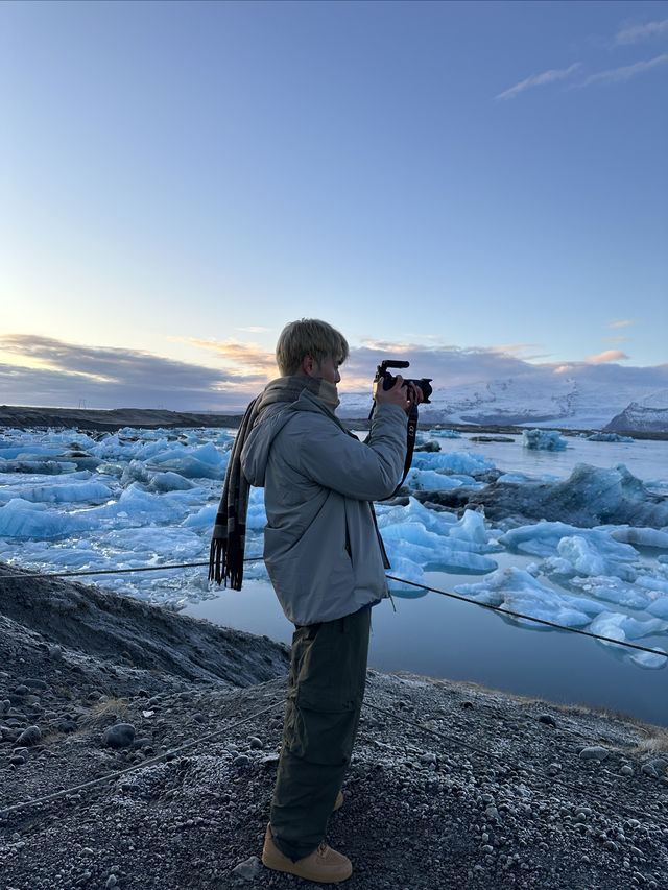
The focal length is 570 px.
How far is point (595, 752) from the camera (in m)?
2.473
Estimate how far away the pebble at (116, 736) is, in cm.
226.2
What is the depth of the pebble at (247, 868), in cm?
153.3
